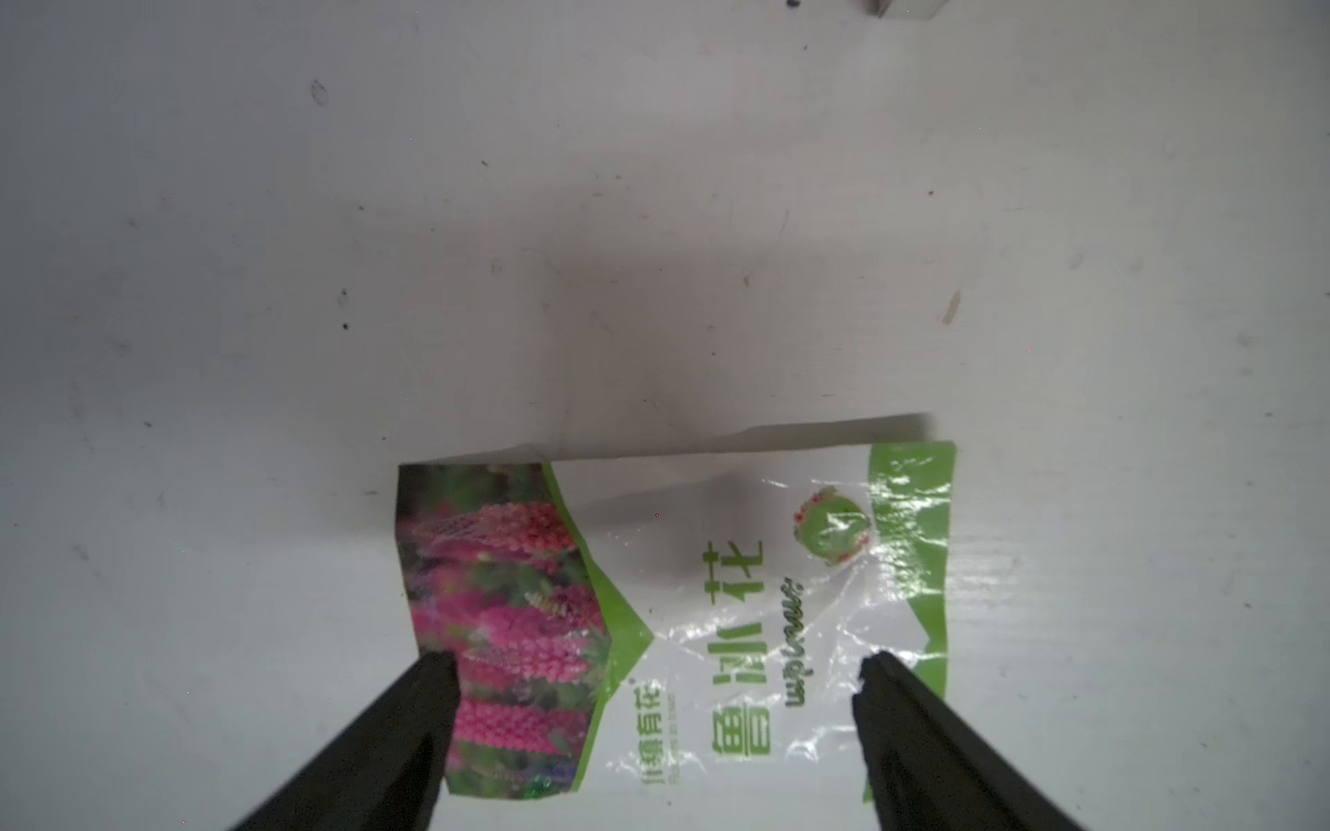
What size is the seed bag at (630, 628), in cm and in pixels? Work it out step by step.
Physical span ≈ 14.8 cm
Edge pixels: (415, 634), (944, 620)
Apparent span = √((944 − 415)² + (634 − 620)²) = 529 px
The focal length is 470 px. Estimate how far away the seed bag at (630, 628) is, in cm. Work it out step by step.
Distance from the camera = focal length × physical span ÷ apparent span = 470 × 14.8 ÷ 529 = 13.1 cm
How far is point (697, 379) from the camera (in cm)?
12.3
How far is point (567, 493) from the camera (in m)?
0.128
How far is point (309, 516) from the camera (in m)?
0.137
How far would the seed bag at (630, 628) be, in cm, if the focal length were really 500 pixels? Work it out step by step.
Distance from the camera = focal length × physical span ÷ apparent span = 500 × 14.8 ÷ 529 = 14.0 cm
